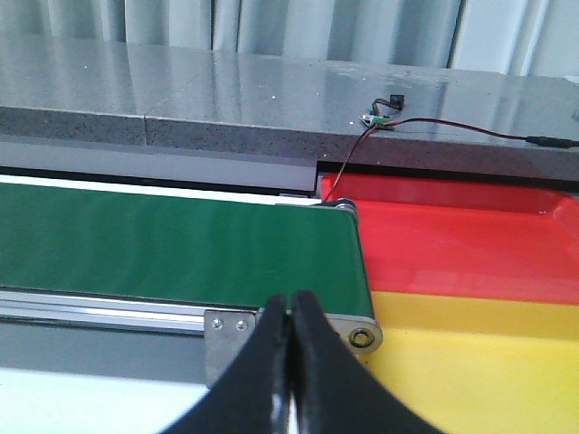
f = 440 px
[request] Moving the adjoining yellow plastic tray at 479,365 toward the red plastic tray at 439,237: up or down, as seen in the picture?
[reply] Up
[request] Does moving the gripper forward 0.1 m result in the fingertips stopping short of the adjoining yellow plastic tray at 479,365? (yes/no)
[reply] Yes
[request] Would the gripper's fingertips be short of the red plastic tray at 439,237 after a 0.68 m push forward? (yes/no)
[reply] No
